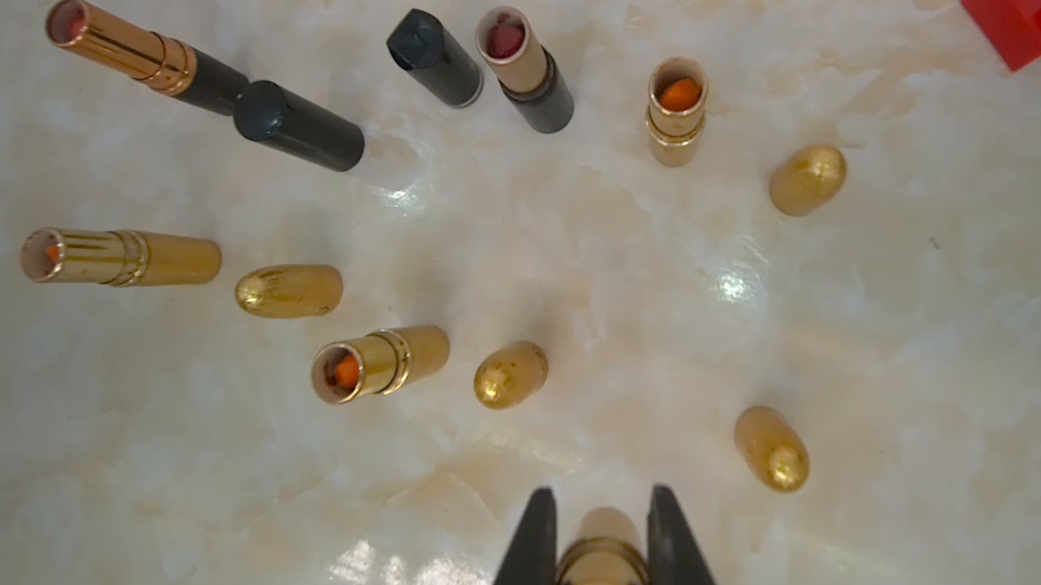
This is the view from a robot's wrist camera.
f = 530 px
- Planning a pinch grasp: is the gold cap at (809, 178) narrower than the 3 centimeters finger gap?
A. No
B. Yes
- B
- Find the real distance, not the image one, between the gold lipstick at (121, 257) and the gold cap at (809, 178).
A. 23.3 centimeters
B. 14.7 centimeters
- A
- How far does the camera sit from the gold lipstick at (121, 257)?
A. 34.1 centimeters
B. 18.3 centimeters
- B
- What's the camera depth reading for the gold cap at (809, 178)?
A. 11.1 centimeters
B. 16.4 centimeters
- B
